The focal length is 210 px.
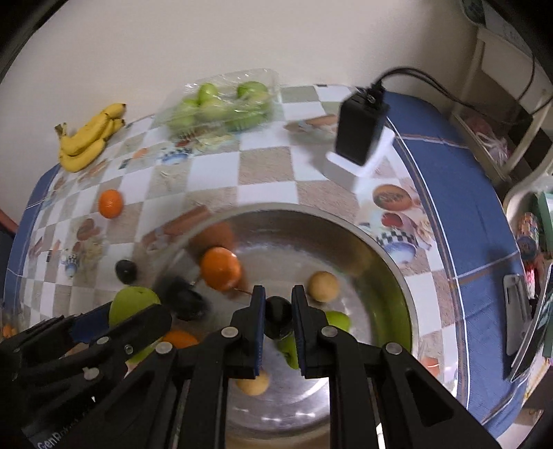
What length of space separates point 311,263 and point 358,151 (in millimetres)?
122

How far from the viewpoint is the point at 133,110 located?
1.121ft

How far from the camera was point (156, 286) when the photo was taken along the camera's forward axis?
16.5 cm

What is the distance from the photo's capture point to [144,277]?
20.1 centimetres

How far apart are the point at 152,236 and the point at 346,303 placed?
0.222 meters

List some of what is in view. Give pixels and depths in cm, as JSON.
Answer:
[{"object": "small dark fruit", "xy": [278, 316], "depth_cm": 12.0}, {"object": "green fruit", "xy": [337, 319], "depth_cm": 15.1}, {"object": "tan round fruit", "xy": [323, 286], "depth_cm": 16.6}, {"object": "white stand", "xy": [344, 165], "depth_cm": 20.8}, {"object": "bowl", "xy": [395, 271], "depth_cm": 15.2}]

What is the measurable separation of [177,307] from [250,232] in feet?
0.314

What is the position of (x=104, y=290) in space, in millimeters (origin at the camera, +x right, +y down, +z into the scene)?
(-216, 66, 196)

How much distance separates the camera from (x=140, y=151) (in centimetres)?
29.8

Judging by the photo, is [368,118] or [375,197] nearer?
[368,118]

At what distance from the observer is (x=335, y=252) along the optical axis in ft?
0.608

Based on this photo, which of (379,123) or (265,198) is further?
(265,198)

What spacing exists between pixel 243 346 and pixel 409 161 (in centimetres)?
30.5

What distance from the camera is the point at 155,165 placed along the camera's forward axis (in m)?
0.273

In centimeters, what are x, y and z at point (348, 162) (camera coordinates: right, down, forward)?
(7.8, -8.0, 20.8)

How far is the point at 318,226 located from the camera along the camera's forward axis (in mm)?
183

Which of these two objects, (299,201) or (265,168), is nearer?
(299,201)

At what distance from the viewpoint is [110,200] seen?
0.217m
